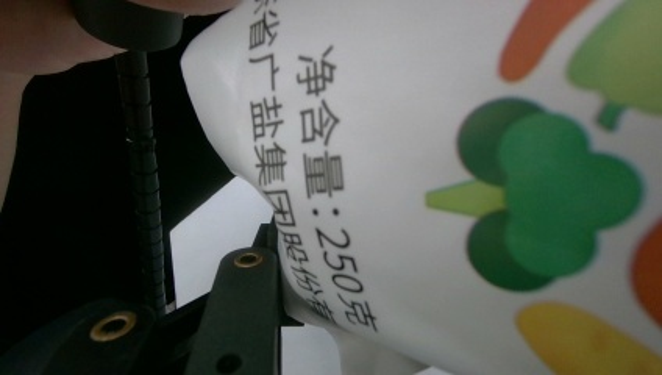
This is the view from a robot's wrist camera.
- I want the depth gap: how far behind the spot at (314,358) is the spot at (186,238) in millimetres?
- 187 millimetres.
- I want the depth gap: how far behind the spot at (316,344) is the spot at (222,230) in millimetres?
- 151 millimetres.
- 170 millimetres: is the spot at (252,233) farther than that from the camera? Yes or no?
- Yes.
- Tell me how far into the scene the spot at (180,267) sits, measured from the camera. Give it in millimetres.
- 355 millimetres.
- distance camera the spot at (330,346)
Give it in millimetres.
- 206 millimetres.
